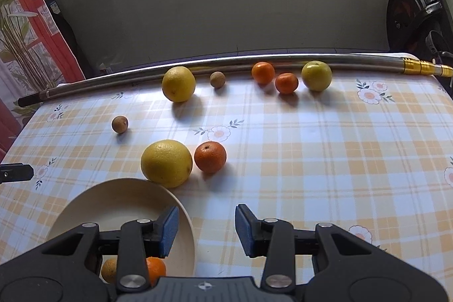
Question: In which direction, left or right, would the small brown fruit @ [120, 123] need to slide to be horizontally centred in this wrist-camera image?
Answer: right

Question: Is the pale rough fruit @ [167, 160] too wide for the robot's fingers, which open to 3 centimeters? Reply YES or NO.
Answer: YES

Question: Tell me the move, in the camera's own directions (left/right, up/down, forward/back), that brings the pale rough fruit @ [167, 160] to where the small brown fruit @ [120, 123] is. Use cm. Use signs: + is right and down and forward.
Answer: -9.2, -5.3, 11.2

